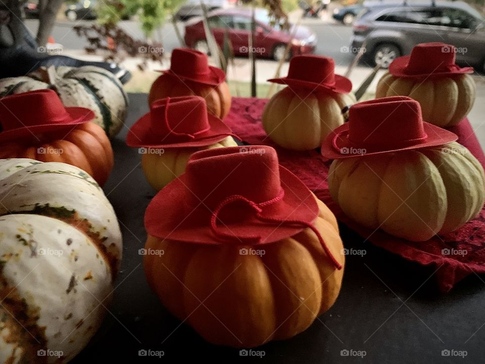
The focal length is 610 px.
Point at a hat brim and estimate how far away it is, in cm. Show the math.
Location: (199, 229)
Edge pixels: (144, 219), (317, 210)
Size in pixels = sqrt((317 - 144)^2 + (219 - 210)^2) = 173 px
True size ≈ 7.4 cm
Distance = focal length * true size / size in pixels = 610 * 7.4 / 173 = 26.1 cm
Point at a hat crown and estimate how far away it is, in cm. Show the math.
Location: (234, 175)
Edge pixels: (186, 178), (278, 172)
Size in pixels = sqrt((278 - 186)^2 + (178 - 172)^2) = 92 px
True size ≈ 3.8 cm
Distance = focal length * true size / size in pixels = 610 * 3.8 / 92 = 25.2 cm
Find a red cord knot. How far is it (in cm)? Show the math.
Location: (264, 219)
Edge pixels: (214, 209), (341, 265)
Size in pixels = sqrt((341 - 214)^2 + (265 - 209)^2) = 139 px
True size ≈ 5.7 cm
Distance = focal length * true size / size in pixels = 610 * 5.7 / 139 = 25.0 cm
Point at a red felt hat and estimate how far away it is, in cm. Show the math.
Location: (234, 200)
Edge pixels: (149, 205), (314, 197)
Size in pixels = sqrt((314 - 149)^2 + (205 - 197)^2) = 165 px
True size ≈ 6.9 cm
Distance = focal length * true size / size in pixels = 610 * 6.9 / 165 = 25.5 cm
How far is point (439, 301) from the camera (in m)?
0.291
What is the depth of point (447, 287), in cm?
29.5
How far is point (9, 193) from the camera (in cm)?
27.3
